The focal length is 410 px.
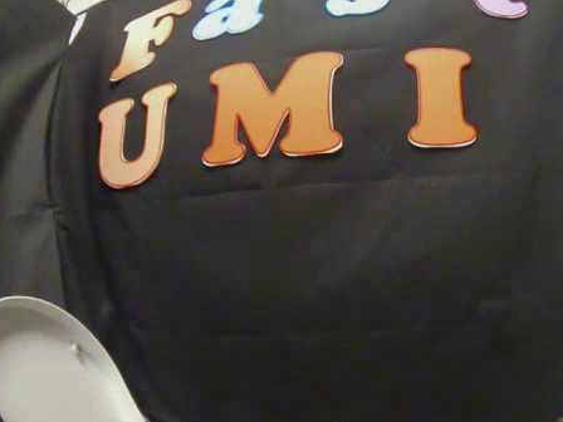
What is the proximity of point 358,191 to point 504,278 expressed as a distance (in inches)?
17.36

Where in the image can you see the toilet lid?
(50, 402)

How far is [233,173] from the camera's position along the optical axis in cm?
115.1

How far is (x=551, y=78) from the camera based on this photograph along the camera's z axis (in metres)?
0.903

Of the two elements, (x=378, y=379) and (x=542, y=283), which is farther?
(x=378, y=379)

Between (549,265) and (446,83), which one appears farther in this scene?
(446,83)

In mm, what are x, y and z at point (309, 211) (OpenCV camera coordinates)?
(72, 2, 1057)

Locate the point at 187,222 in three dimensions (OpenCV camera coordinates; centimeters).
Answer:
(-27.7, 3.0, 118.5)

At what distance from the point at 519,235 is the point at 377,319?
428 mm

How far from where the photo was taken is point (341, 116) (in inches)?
42.33

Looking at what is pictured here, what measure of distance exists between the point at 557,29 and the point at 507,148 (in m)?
0.505

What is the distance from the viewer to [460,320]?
0.885 m

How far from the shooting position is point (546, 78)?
0.905 metres

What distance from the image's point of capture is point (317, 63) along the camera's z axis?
113.2cm

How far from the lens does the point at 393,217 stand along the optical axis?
0.982m

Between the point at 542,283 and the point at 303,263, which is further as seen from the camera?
the point at 303,263

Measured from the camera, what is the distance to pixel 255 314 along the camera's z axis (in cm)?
107.1

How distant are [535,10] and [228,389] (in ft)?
5.163
